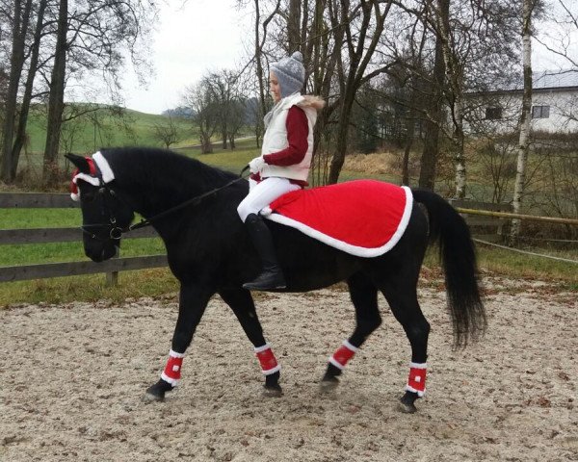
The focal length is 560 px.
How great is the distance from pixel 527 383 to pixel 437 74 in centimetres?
1090

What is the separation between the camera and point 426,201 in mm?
4191

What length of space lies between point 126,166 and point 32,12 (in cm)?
2368

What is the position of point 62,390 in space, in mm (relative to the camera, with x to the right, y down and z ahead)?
(-1734, 1219, 4301)

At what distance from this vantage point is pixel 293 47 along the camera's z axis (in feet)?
37.5

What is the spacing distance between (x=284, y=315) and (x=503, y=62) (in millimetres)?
10183

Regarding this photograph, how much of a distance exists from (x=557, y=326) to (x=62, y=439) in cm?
571

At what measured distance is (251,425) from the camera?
3629mm

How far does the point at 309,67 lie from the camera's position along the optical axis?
11.0 metres

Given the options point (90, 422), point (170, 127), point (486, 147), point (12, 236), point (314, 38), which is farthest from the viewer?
point (170, 127)

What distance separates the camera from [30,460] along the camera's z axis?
3.11 metres

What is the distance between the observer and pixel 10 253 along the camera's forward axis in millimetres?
11023

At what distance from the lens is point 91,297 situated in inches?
299

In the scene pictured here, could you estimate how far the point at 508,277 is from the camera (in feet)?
32.9

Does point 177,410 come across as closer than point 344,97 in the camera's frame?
Yes

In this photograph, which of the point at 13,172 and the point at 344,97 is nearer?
the point at 344,97

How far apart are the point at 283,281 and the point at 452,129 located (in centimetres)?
1233

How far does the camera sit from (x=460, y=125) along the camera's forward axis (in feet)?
41.0

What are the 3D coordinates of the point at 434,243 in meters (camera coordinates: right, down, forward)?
(1.10, 0.09, 4.25)

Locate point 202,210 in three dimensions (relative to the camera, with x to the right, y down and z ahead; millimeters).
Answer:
(-615, -148, 4016)

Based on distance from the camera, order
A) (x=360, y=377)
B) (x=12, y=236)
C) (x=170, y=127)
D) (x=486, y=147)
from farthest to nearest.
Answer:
(x=170, y=127) → (x=486, y=147) → (x=12, y=236) → (x=360, y=377)

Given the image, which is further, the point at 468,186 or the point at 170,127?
the point at 170,127

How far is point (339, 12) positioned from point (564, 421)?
32.1 feet
